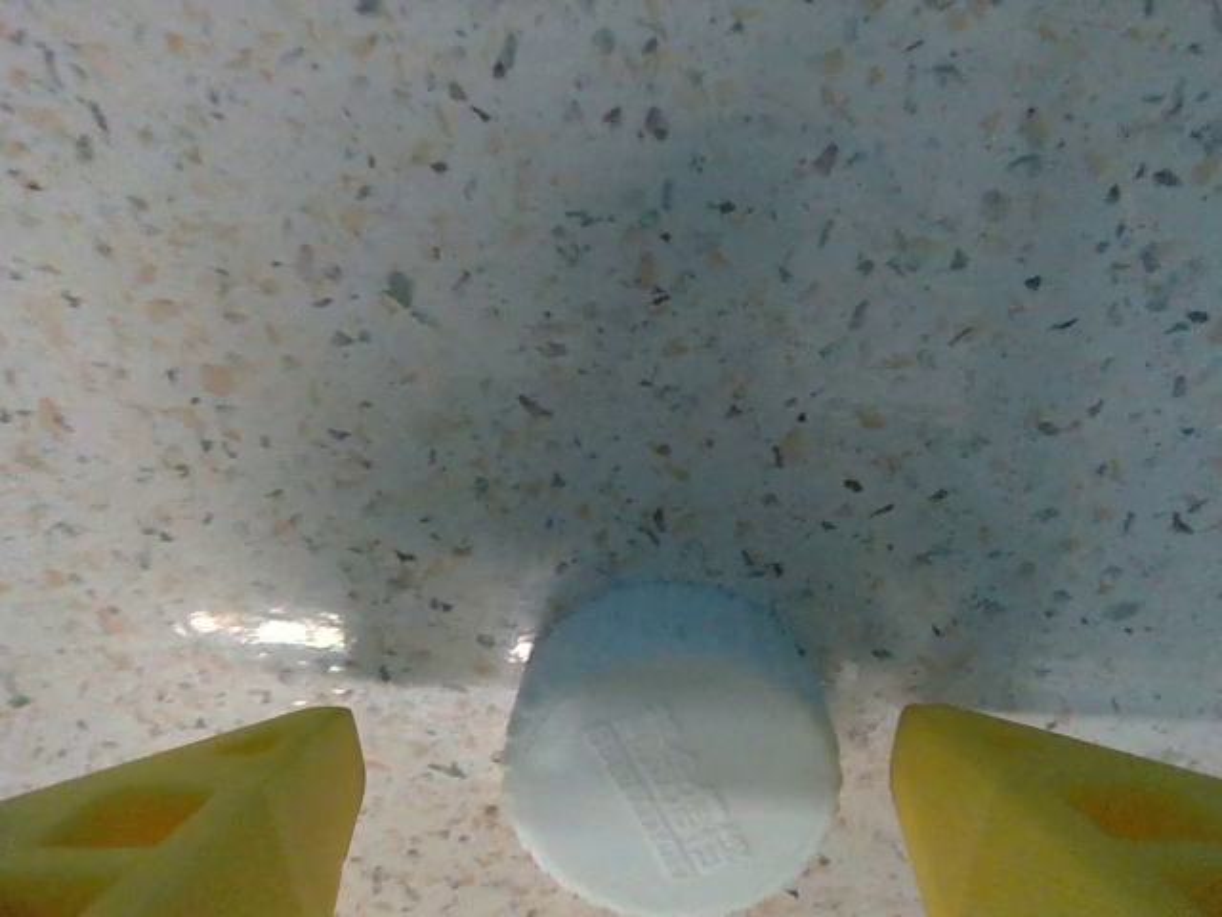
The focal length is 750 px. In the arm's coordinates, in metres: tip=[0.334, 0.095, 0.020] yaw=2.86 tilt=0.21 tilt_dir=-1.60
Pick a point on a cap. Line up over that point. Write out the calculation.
Cap: at (669, 744)
Where the gripper would land: (624, 744)
Error right in the picture ≈ 0.005 m
Error up in the picture ≈ 0.005 m
Picture right, in the arm's axes = (cos(yaw), sin(yaw)) = (cos(2.86), sin(2.86)) = (-0.961, 0.278)
Picture up, in the arm's axes = (-sin(yaw), cos(yaw)) = (-0.278, -0.961)
Move = error right × picture right + error up × picture up = 0.005 × (-0.961, 0.278) + 0.005 × (-0.278, -0.961) = (-0.006, -0.003) m
Target = tip + move = (0.334, 0.095) + (-0.006, -0.003) = (0.328, 0.092) m
Length of the move = √((-0.006)² + (-0.003)²) = 0.007 m
Lined up already (within 0.02 m)? 0.007 < 0.02, so yes
